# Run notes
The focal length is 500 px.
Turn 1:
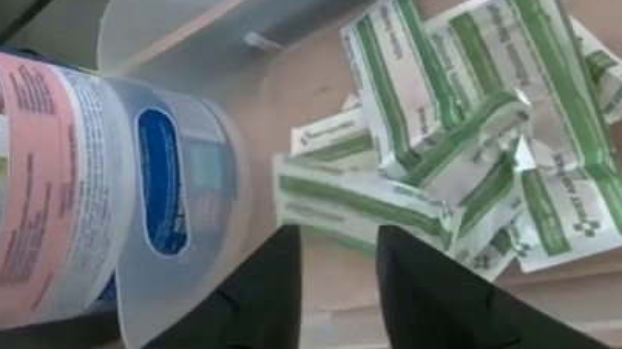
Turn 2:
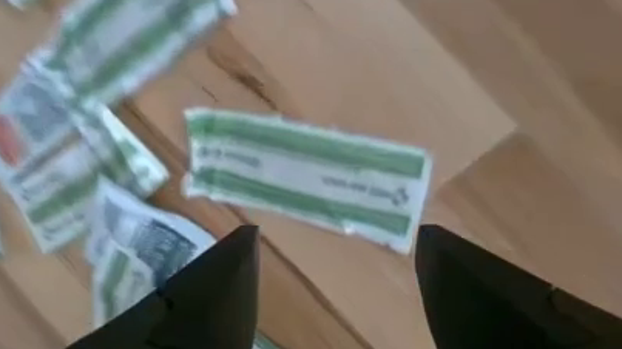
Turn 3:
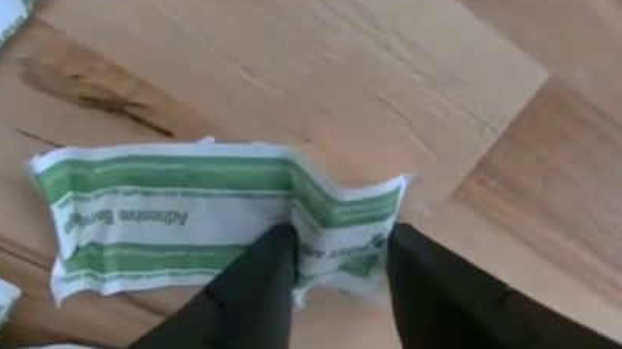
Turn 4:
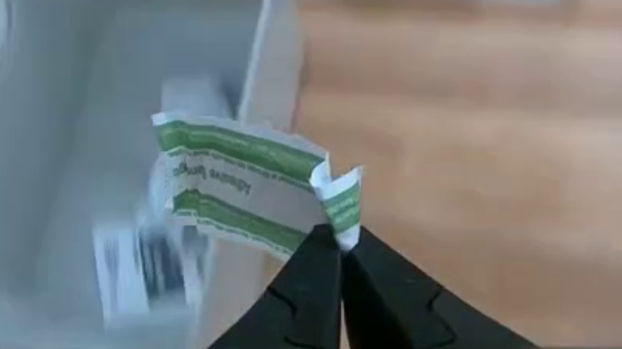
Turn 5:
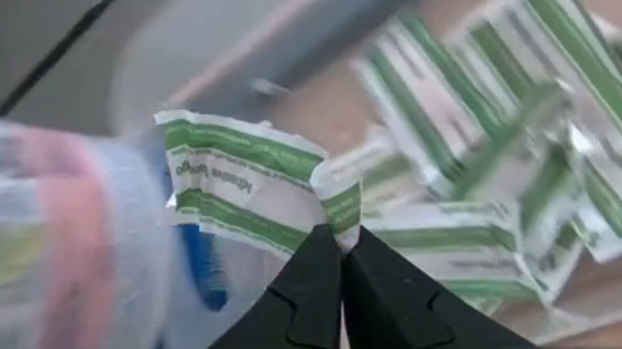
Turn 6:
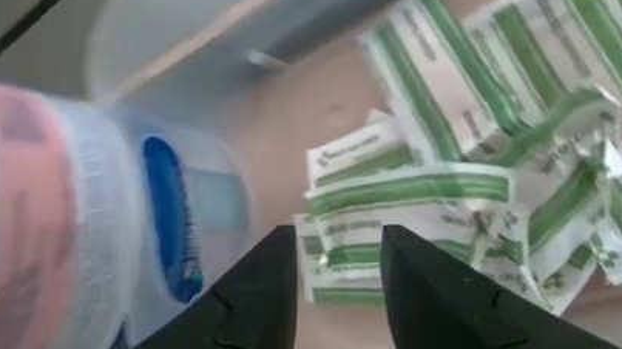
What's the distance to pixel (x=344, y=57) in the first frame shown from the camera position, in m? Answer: 0.207
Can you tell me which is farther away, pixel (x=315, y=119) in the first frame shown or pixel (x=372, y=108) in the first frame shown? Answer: pixel (x=315, y=119) in the first frame shown
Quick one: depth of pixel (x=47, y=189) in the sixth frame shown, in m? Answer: 0.131
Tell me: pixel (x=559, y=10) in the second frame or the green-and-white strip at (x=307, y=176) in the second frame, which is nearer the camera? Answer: pixel (x=559, y=10) in the second frame
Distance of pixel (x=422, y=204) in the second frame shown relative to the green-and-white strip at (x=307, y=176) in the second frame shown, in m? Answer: 0.038
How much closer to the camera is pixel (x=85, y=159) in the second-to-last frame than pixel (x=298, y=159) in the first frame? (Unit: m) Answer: 0.048
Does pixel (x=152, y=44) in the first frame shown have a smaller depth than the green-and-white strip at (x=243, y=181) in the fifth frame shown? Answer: no
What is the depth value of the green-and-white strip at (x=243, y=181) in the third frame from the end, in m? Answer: 0.116
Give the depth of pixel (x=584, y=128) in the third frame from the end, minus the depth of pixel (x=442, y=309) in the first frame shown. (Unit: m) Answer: 0.156
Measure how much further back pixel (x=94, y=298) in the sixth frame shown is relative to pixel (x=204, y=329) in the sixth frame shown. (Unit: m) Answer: 0.080
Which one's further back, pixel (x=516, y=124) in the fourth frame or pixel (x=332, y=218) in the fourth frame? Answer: pixel (x=516, y=124) in the fourth frame
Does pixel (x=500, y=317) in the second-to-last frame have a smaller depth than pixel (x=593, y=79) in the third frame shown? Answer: no
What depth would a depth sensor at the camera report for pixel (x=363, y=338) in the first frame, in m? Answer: 0.198
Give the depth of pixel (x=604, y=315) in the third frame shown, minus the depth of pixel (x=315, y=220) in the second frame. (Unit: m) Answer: -0.066
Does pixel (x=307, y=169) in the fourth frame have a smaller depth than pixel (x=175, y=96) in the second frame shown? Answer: yes
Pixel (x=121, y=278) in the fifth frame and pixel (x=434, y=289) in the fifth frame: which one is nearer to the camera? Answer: pixel (x=434, y=289) in the fifth frame
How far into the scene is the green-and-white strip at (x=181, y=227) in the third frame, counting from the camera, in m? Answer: 0.087
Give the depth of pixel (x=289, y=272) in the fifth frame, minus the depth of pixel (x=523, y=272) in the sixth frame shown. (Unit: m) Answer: -0.062
